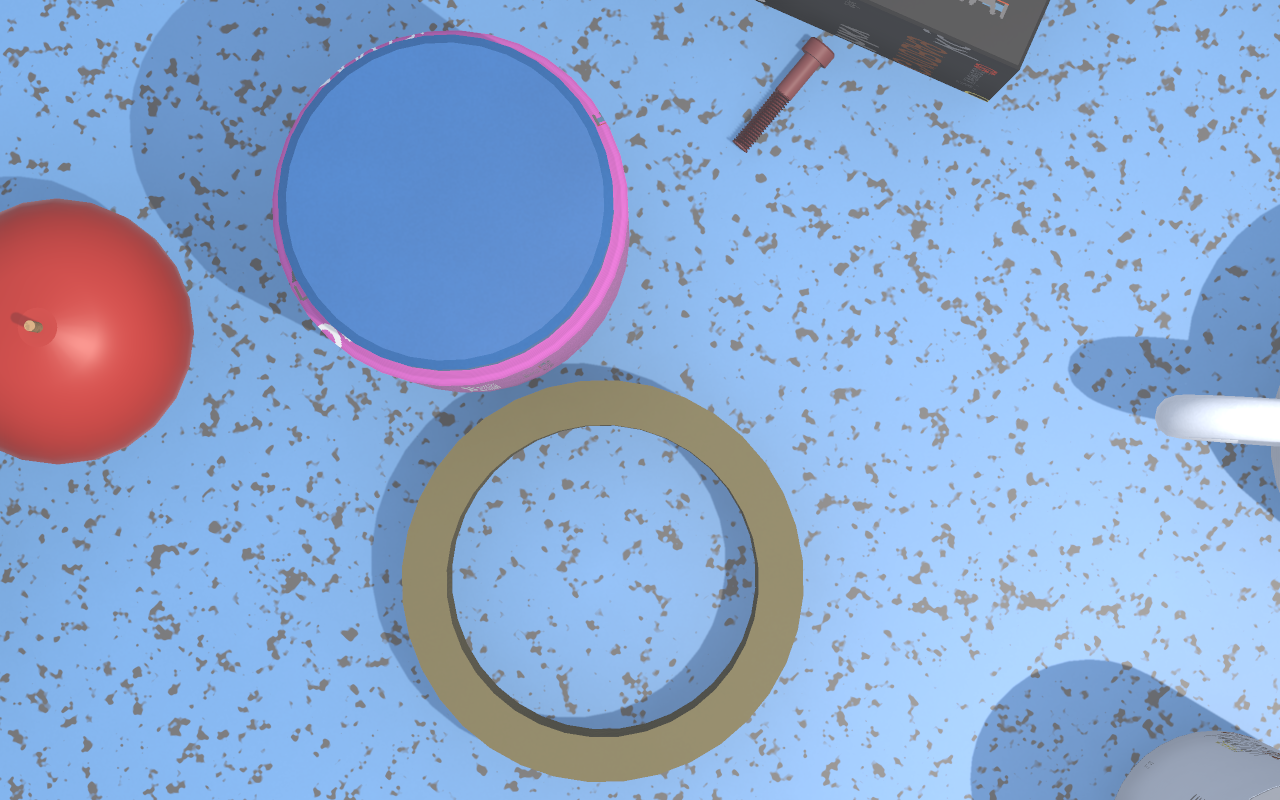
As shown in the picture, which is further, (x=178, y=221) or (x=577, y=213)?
(x=178, y=221)

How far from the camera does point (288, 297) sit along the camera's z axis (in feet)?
2.747

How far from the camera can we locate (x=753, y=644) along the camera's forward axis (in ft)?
2.664

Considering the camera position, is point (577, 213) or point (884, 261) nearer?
point (577, 213)

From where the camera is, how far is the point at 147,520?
83.7 centimetres

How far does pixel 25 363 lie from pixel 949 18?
0.750ft

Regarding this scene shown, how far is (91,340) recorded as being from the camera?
78.0 centimetres

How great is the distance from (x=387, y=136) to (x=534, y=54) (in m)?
0.042

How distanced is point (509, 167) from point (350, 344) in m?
0.055

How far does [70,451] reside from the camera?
0.795 m

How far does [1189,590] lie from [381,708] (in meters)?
0.204

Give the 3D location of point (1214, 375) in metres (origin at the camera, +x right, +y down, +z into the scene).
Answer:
(0.144, -0.006, 0.837)

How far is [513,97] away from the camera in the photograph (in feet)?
2.379

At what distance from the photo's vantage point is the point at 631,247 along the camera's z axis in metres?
0.838

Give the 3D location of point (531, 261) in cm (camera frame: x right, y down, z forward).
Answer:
(-2.4, -3.0, 72.5)

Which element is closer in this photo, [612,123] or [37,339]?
[37,339]

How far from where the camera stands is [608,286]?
74.4cm
